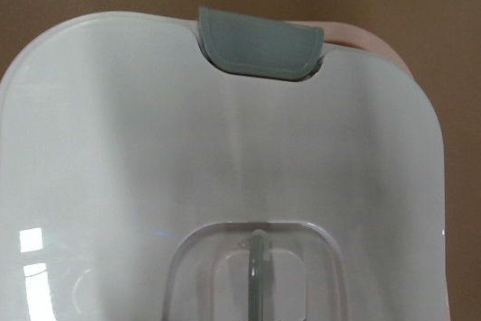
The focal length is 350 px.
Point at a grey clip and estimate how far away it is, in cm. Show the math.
Pixel: (258, 41)
Edges: (199, 37), (320, 59)
Apparent size = sqrt((320 - 199)^2 + (59 - 37)^2) = 123 px
Physical size: about 6.8 cm
Depth = focal length * physical size / apparent size = 350 * 6.8 / 123 = 19.3 cm
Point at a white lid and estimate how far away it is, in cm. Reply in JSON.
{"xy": [113, 172], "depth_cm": 19.2}
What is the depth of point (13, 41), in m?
0.286
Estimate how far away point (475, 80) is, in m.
0.409
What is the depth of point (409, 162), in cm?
21.5
